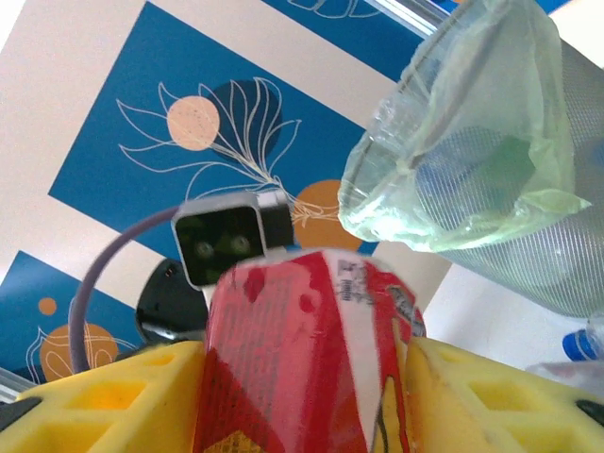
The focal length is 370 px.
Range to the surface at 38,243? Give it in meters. 0.711 meters
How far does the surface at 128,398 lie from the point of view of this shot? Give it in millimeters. 72 millimeters
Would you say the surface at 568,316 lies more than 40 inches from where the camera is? No
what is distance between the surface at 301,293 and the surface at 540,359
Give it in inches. 18.0 inches
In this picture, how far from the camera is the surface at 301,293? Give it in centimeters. 8.6 centimeters
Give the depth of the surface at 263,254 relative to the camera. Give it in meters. 0.194 meters
